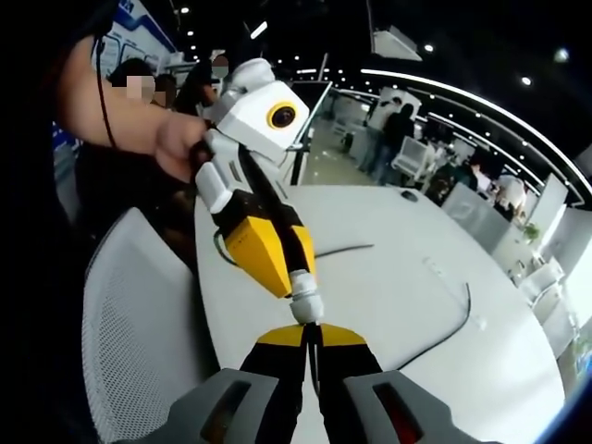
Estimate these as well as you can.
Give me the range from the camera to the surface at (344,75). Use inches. 156.1 in
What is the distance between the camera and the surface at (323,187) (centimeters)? 74.0 cm
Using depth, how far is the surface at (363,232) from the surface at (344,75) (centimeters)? 543.6 cm
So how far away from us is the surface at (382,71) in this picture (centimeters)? 329.3 cm
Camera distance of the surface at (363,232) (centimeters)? 55.8 cm
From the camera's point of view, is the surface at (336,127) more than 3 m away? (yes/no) yes
